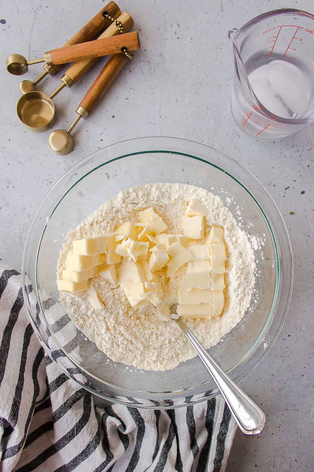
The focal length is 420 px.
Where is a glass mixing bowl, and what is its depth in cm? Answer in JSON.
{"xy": [108, 184], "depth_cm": 41.0}
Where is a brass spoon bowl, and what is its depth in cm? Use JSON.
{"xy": [36, 111], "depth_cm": 43.7}
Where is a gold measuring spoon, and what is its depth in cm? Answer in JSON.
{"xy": [77, 52], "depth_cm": 40.8}
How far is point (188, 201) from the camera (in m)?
0.395
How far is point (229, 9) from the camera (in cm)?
43.4
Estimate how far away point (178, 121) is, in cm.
43.2
